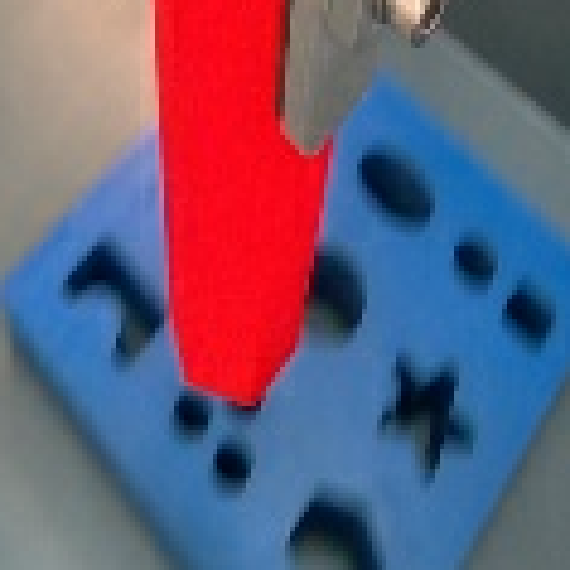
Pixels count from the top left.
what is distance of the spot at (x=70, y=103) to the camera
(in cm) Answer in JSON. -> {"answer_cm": 47.9}
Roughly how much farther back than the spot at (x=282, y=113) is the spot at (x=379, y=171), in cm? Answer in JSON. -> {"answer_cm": 30.5}
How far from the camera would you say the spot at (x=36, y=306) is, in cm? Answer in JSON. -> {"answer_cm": 37.4}
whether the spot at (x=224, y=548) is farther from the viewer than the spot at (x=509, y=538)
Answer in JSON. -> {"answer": false}
